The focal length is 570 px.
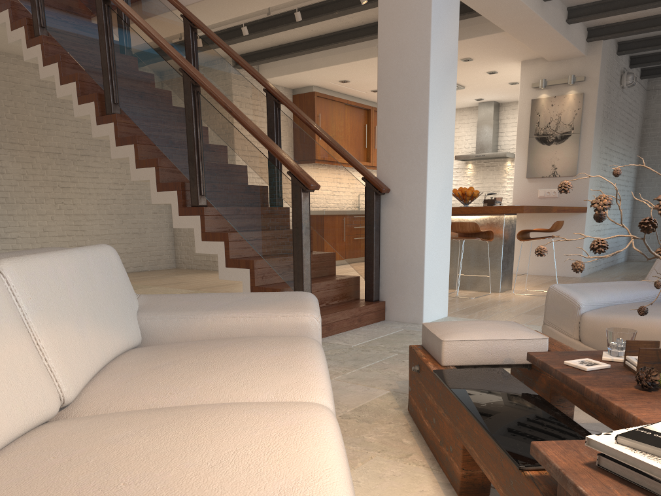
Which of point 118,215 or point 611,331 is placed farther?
point 118,215

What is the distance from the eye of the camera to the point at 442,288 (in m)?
4.72

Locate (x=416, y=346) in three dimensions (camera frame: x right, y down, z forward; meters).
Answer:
(0.36, 0.41, 2.39)

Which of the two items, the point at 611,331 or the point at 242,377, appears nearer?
the point at 242,377

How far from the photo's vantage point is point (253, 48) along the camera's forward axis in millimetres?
8336

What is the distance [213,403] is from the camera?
4.61 ft

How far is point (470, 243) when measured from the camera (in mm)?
6441

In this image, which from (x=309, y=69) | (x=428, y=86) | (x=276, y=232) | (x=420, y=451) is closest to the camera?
(x=420, y=451)

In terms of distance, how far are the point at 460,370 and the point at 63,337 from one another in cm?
127

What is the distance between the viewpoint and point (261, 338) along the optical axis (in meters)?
1.97

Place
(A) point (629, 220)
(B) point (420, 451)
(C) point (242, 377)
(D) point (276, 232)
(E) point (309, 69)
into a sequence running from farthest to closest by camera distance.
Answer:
(A) point (629, 220)
(E) point (309, 69)
(D) point (276, 232)
(B) point (420, 451)
(C) point (242, 377)

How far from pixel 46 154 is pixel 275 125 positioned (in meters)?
4.44

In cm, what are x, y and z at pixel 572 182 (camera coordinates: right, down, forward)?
(319, -84, 779)

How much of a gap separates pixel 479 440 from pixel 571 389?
60 centimetres

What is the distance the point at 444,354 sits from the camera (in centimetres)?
206

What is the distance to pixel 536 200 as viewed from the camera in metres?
8.07

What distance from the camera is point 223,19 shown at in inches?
259

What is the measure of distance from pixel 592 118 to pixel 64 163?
705 centimetres

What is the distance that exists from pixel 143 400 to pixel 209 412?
299 millimetres

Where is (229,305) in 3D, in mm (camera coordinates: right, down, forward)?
(-406, 229, 2297)

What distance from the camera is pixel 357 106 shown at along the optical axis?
10.5 metres

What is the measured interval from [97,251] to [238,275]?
2257 mm

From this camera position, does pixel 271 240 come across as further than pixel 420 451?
Yes
